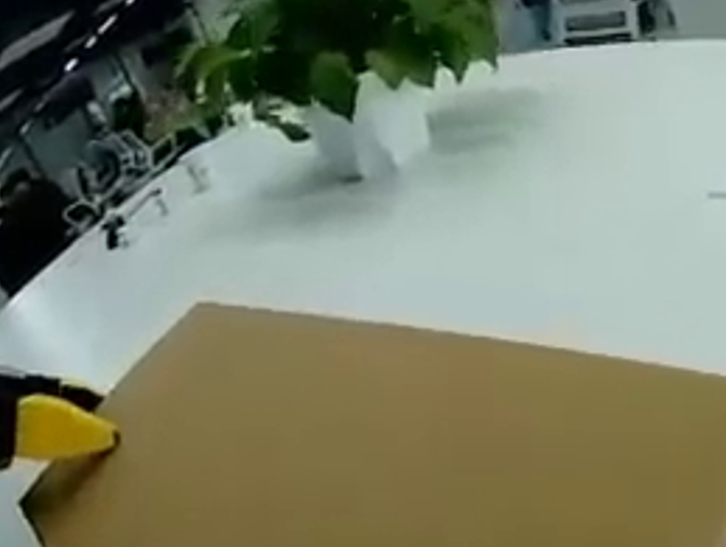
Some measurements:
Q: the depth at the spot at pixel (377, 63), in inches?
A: Around 23.3 inches.
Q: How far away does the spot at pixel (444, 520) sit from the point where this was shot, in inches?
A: Approximately 5.2 inches.
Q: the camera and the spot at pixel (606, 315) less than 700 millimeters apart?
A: yes
